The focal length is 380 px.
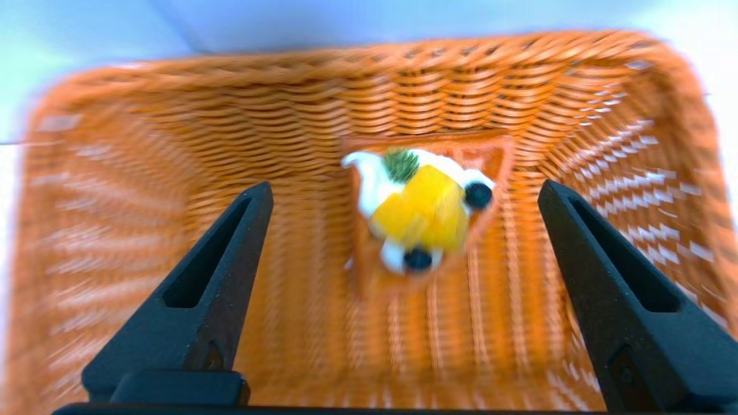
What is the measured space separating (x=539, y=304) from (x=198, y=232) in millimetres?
218

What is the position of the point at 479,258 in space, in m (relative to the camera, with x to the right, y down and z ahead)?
(0.066, 0.030, 0.229)

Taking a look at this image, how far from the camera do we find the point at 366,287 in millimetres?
226

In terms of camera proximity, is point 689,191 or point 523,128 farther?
point 523,128

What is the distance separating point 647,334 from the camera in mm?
70

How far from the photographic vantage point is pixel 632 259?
0.286 feet

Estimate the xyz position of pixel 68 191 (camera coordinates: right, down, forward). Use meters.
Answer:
(-0.142, -0.009, 0.174)

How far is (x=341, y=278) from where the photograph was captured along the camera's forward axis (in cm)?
23.4

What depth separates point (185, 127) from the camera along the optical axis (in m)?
0.198

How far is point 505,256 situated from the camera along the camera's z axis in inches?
9.01

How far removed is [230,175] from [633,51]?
0.747ft

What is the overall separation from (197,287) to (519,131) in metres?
0.192

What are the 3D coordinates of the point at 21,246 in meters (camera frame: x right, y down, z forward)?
(-0.147, 0.016, 0.156)

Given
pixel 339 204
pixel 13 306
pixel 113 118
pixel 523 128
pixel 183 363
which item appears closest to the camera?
pixel 183 363

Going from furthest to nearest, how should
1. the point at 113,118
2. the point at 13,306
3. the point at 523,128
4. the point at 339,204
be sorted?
the point at 339,204, the point at 523,128, the point at 113,118, the point at 13,306

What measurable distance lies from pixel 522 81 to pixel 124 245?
0.223 m

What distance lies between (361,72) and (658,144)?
140 millimetres

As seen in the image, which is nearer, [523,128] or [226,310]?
[226,310]

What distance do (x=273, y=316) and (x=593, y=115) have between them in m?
0.216

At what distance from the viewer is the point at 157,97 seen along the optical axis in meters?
0.176

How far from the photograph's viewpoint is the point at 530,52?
0.166m

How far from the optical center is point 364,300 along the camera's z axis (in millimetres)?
227

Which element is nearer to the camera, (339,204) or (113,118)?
(113,118)
